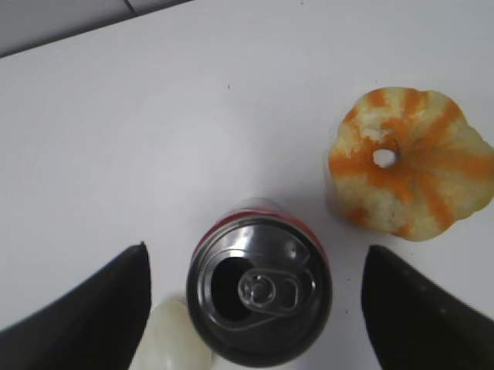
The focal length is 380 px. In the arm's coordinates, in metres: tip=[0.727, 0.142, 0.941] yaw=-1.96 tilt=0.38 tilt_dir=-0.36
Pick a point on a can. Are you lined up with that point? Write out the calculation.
Can: at (259, 290)
Going straight down, the gripper lands at: (254, 258)
Gap right in the picture ≈ 0.003 m
Gap up in the picture ≈ -0.012 m
Picture right, in the arm's axes = (cos(yaw), sin(yaw)) = (cos(-1.96), sin(-1.96)) = (-0.379, -0.925)
Picture up, in the arm's axes = (-sin(yaw), cos(yaw)) = (0.925, -0.379)
Move = gap right × picture right + gap up × picture up = 0.003 × (-0.379, -0.925) + (-0.012) × (0.925, -0.379) = (-0.012, 0.002) m
New position = tip + move = (0.727, 0.142) + (-0.012, 0.002) = (0.715, 0.144) m
Distance to move = √((-0.012)² + 0.002²) = 0.012 m
Lined up (within 0.02 m)? 0.012 < 0.02, so yes
